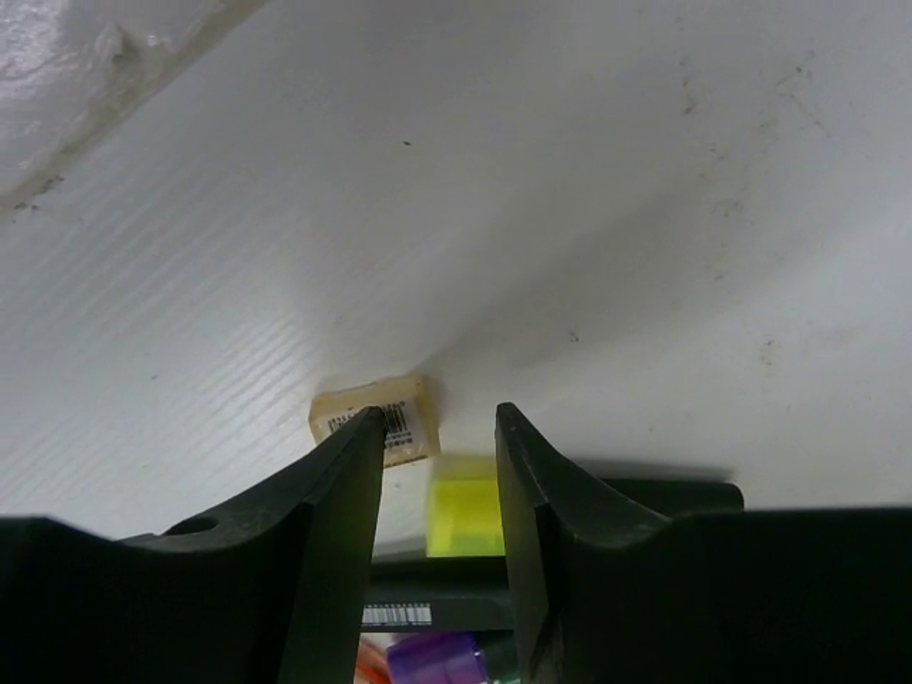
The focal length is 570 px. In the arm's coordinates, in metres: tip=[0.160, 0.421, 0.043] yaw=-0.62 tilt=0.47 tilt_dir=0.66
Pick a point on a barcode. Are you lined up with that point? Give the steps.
Barcode: pixel (406, 399)
Going straight down, the gripper lands at: (433, 390)
Error right in the picture ≈ -0.008 m
Error up in the picture ≈ -0.001 m
Picture right, in the arm's axes = (cos(yaw), sin(yaw)) = (cos(-0.62), sin(-0.62)) = (0.814, -0.581)
Picture up, in the arm's axes = (-sin(yaw), cos(yaw)) = (0.581, 0.814)
Move = error right * picture right + error up * picture up = -0.008 * (0.814, -0.581) + (-0.001) * (0.581, 0.814) = (-0.007, 0.004) m
Target = tip + move = (0.160, 0.421) + (-0.007, 0.004) = (0.153, 0.425) m
Distance to move = sqrt((-0.007)^2 + 0.004^2) = 0.008 m
Lined up (within 0.02 m)? 0.008 < 0.02, so yes
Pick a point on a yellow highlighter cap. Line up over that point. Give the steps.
Yellow highlighter cap: pixel (463, 510)
Going straight down, the gripper lands at: (433, 390)
Error right in the picture ≈ 0.006 m
Error up in the picture ≈ -0.035 m
Picture right, in the arm's axes = (cos(yaw), sin(yaw)) = (cos(-0.62), sin(-0.62)) = (0.814, -0.581)
Picture up, in the arm's axes = (-sin(yaw), cos(yaw)) = (0.581, 0.814)
Move = error right * picture right + error up * picture up = 0.006 * (0.814, -0.581) + (-0.035) * (0.581, 0.814) = (-0.015, -0.032) m
Target = tip + move = (0.160, 0.421) + (-0.015, -0.032) = (0.145, 0.389) m
Distance to move = sqrt((-0.015)^2 + (-0.032)^2) = 0.035 m
Already lined up (within 0.02 m)? 0.035 >= 0.02, so no
